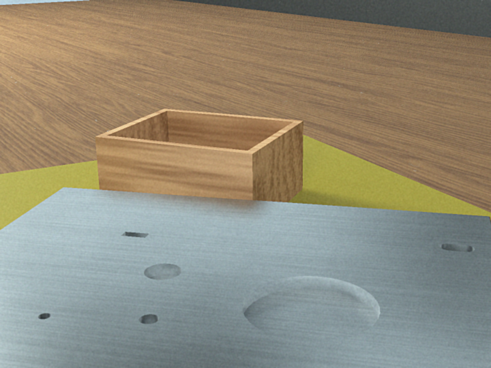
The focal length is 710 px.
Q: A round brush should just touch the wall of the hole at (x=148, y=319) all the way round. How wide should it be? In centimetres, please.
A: Roughly 0.6 centimeters
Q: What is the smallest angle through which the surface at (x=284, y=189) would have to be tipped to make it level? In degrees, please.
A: Roughly 90 deg
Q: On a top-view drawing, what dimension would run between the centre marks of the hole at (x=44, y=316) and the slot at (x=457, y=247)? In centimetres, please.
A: Roughly 15.6 centimeters
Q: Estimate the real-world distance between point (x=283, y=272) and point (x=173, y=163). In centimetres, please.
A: Roughly 13.1 centimeters
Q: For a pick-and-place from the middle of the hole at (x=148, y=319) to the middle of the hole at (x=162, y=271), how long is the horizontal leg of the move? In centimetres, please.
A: Roughly 3.5 centimeters
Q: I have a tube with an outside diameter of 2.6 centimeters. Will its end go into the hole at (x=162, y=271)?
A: Nope
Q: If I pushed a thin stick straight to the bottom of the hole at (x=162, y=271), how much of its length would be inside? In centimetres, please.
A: Roughly 0.4 centimeters
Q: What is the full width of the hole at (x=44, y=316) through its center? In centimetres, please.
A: Roughly 0.4 centimeters
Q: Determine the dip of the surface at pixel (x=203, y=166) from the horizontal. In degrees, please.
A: Roughly 90 deg
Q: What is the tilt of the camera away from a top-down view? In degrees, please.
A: Roughly 72 deg
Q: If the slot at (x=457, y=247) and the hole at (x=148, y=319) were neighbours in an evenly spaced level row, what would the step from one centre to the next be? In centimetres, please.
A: Roughly 12.5 centimeters
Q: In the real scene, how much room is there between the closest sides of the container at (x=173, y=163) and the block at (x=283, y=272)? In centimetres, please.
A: Roughly 2.3 centimeters
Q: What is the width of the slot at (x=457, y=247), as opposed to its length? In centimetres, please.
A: Roughly 0.7 centimeters
